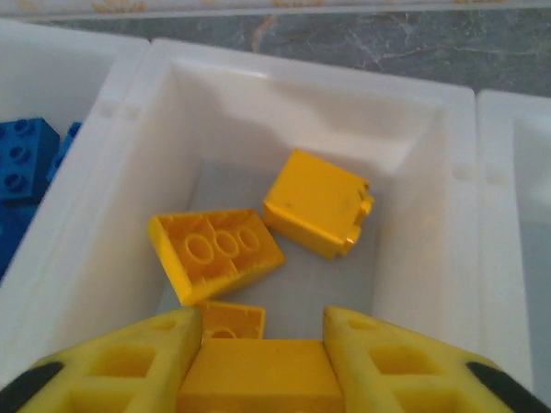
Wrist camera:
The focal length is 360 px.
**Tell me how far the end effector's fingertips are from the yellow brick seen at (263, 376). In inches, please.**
About 0.9 inches.

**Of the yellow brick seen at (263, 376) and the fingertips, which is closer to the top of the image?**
The fingertips.

